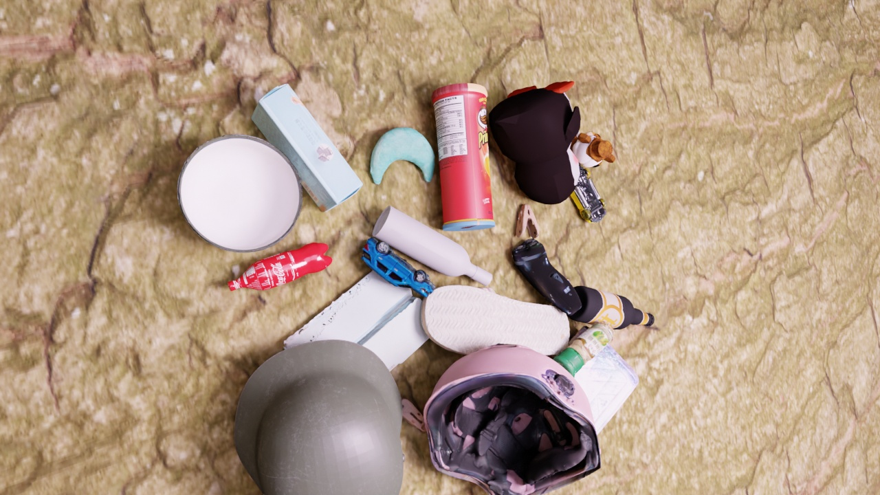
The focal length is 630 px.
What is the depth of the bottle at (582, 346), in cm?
99.9
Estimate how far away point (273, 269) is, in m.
0.838
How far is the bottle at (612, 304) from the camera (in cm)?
107.4
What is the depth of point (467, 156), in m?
0.927
